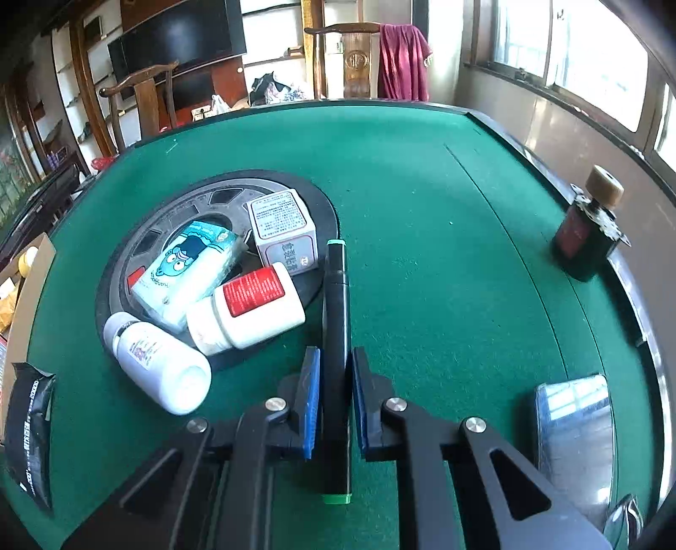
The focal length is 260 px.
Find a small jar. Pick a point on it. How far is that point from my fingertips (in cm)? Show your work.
Where the fingertips would meet: at (337, 359), depth: about 12.9 cm
Small jar: at (259, 304), depth: about 12.4 cm
Ahead = object depth - fingertip depth = 12.4 - 12.9 = -0.5 cm
Right of the fingertips: about -3.8 cm
Down from the fingertips: about -2.8 cm
Total distance = sqrt(ahead^2 + right^2 + down^2) = sqrt((-0.5)^2 + (-3.8)^2 + (-2.8)^2) = 4.7 cm
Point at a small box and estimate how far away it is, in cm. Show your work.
Pixel: (285, 235)
Edges: (255, 242), (314, 225)
Apparent size = sqrt((314 - 255)^2 + (242 - 225)^2) = 61 px
Physical size: about 3.6 cm
Depth = focal length * physical size / apparent size = 260 * 3.6 / 61 = 15.3 cm
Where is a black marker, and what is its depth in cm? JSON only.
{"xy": [336, 369], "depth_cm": 11.3}
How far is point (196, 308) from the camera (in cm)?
11.8
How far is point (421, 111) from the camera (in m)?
0.41
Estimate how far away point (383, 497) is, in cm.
9.1
